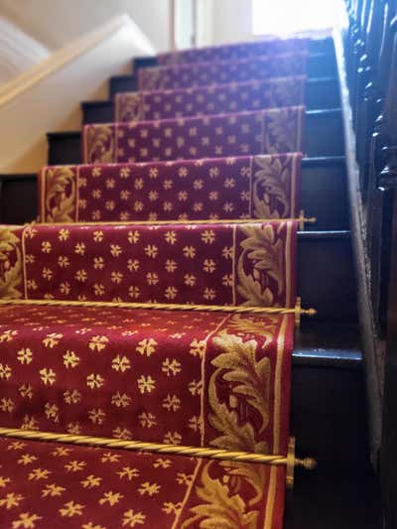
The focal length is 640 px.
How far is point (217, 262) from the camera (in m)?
1.492
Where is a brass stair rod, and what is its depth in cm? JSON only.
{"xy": [183, 221], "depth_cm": 166.6}
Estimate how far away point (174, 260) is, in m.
1.508
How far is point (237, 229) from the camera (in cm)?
148.5
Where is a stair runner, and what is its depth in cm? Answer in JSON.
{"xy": [209, 99], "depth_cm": 227.9}
